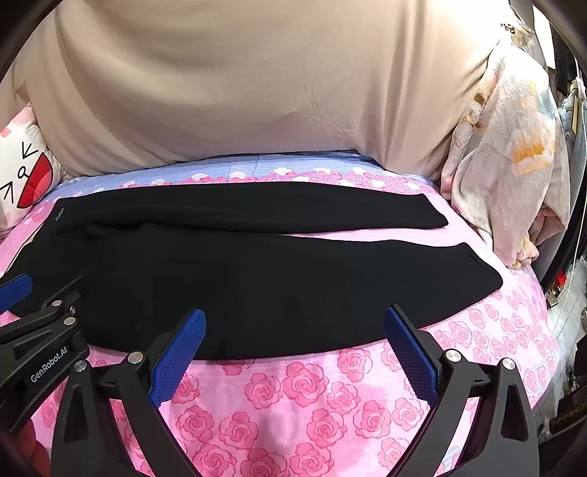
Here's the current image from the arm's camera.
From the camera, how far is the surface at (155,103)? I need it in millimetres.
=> 355 mm
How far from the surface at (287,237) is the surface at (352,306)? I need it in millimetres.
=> 142 mm
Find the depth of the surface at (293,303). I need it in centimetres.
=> 26.1 cm
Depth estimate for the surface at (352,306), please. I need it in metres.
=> 0.264 m
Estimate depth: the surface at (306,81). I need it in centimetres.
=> 39.6 cm
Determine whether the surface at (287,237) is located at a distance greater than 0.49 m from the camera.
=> No
